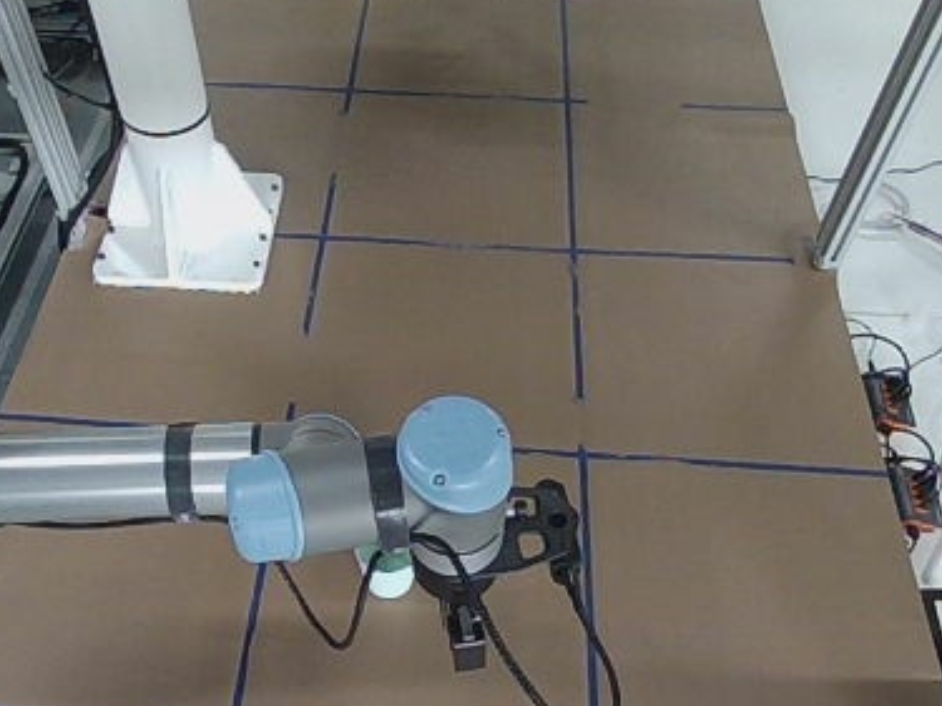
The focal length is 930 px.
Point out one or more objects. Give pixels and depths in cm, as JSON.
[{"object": "aluminium frame post", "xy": [910, 96], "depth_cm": 118.3}]
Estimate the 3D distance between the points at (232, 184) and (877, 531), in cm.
102.1
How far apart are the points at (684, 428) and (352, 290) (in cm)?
53.0
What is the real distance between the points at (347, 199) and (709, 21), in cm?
90.0
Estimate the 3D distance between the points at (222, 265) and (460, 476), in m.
0.951
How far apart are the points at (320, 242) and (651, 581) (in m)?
0.746
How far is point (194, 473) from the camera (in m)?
0.729
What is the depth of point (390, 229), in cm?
149.9
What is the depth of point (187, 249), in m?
1.421
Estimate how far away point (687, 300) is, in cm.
140.6
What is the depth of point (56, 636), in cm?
108.8
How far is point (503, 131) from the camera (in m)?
1.646
